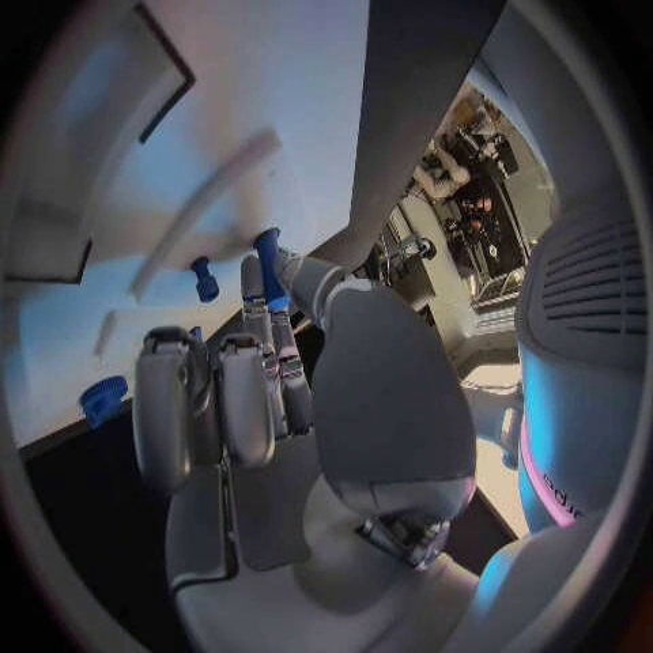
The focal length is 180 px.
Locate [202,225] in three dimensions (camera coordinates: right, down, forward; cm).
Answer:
(-6.4, -4.2, 7.8)

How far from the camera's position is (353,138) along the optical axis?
0.313 feet

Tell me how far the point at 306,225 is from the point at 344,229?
0.095 meters

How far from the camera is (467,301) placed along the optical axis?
2676 mm

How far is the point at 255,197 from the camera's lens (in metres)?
0.092

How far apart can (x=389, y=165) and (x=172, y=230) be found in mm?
190

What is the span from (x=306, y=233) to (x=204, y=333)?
6.67 inches

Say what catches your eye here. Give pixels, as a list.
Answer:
- small blue peg (268, 260)

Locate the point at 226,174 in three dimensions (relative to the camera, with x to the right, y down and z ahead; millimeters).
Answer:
(-44, -55, 66)

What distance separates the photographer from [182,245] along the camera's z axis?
0.078 meters

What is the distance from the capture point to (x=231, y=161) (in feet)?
0.206

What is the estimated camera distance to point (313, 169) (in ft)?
0.338

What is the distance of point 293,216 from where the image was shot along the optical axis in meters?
0.135

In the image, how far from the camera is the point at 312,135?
0.078 metres

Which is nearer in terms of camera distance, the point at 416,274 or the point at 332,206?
the point at 332,206

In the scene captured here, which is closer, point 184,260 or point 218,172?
point 218,172

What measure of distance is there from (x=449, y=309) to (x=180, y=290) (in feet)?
11.296
